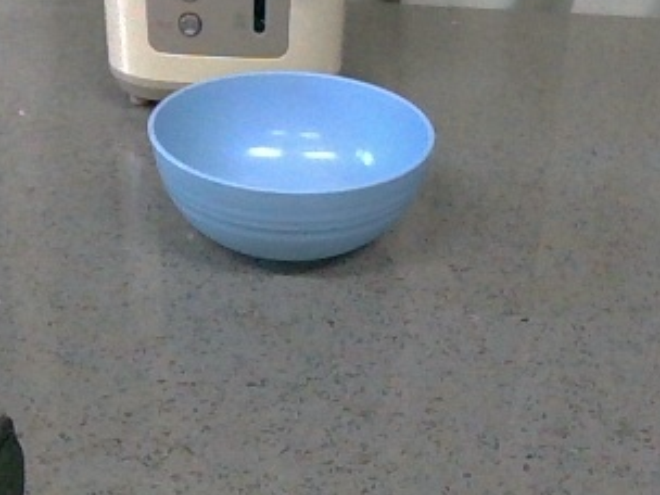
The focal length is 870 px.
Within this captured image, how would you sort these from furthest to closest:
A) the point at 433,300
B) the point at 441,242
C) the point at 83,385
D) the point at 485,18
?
the point at 485,18
the point at 441,242
the point at 433,300
the point at 83,385

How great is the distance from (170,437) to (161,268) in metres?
0.115

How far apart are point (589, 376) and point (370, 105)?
0.181 m

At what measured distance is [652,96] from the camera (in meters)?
0.636

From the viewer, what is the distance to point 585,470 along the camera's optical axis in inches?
11.77

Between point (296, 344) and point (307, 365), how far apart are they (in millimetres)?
15

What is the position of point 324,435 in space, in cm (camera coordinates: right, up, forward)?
(-0.2, -6.7, 30.6)

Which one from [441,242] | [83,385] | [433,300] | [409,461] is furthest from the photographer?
[441,242]

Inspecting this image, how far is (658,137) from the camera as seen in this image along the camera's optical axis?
565 mm

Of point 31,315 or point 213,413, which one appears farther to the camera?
point 31,315

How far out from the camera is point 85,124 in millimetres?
533

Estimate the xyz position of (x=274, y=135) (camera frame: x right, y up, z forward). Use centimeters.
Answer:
(-3.0, 5.9, 46.4)

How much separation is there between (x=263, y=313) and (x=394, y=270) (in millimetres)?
71

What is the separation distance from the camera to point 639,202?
1.581 ft

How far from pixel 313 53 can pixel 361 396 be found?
0.860 ft

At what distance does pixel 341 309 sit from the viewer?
1.239 ft

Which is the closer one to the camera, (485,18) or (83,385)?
(83,385)

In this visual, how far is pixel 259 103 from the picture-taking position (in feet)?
1.506

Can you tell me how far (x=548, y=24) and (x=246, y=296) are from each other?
1.652 feet

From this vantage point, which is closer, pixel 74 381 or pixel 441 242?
pixel 74 381

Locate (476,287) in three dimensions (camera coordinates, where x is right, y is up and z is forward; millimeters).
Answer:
(66, -19, 398)

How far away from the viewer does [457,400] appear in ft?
1.076

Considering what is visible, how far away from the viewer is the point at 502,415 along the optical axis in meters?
0.322
